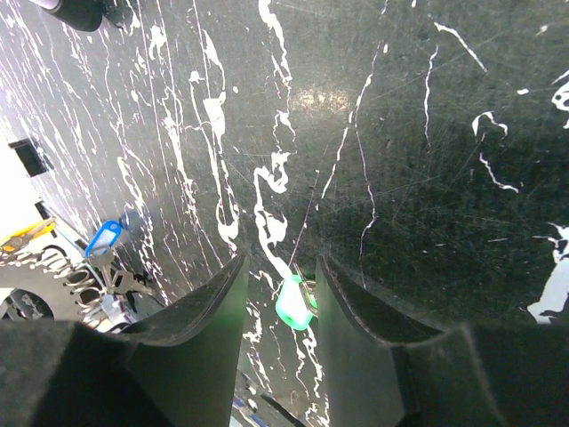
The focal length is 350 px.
depth of the spot at pixel (280,338)
Use cm. around 23.7 centimetres
How far apart are the spot at pixel (494,43) and the spot at pixel (553,294) in real space, point to point in cm? around 7.0 centimetres
Which sits in front relative to the camera, the spot at pixel (19,132) or the spot at pixel (553,294)? the spot at pixel (553,294)
farther from camera: the spot at pixel (366,318) or the spot at pixel (1,222)? the spot at pixel (1,222)
Depth of the spot at pixel (494,43) from the viewer in cm? around 8.0 centimetres
I need the actual distance from the spot at pixel (19,132) to the spot at pixel (478,206), not the on-screen one. Use cm. around 64.8 centimetres
Could you estimate how far the spot at pixel (478,206) is from the camera in cm? around 10.0 centimetres
